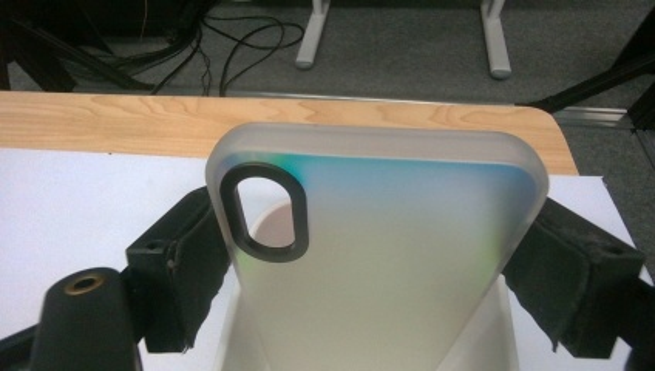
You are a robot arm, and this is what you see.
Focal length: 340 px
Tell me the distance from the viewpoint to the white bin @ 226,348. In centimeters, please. 10 cm
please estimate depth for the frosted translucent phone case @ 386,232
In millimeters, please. 73 mm
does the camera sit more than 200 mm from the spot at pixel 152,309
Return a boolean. false
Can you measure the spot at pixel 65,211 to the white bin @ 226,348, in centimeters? 24 cm
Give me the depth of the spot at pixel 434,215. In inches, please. 3 in
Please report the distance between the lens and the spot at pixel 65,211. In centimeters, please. 26 cm
